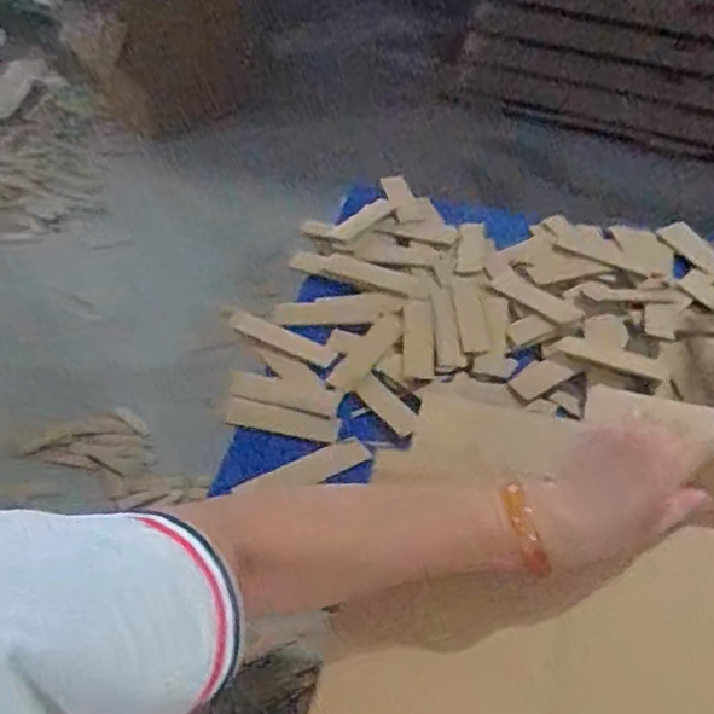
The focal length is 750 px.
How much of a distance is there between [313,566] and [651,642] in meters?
0.212

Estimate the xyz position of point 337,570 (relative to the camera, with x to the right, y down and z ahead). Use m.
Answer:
(-0.010, 0.122, 0.414)

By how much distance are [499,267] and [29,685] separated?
945 mm

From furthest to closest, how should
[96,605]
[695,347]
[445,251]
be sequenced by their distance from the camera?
[445,251], [695,347], [96,605]

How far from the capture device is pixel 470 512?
16.56 inches

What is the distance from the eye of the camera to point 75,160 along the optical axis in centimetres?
258.7

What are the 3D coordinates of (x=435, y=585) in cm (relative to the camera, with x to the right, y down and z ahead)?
(4.7, 13.6, 42.6)

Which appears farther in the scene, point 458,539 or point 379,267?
point 379,267

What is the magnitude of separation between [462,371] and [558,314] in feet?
0.508

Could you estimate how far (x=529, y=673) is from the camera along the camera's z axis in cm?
42.7

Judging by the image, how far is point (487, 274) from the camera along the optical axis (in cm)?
101.8

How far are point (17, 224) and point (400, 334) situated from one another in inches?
76.01

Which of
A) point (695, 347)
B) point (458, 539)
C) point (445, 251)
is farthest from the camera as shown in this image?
point (445, 251)

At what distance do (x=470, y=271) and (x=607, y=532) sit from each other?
2.114 feet

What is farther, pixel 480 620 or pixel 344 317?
pixel 344 317

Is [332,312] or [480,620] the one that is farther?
[332,312]

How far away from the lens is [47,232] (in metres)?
2.532

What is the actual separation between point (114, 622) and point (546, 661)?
287 mm

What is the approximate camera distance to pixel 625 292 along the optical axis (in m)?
1.015

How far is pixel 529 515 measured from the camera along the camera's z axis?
16.86 inches

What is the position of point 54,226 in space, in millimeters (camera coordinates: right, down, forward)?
(-930, -391, 2501)

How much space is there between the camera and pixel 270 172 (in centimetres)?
181.3

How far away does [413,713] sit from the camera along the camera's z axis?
42.4 centimetres
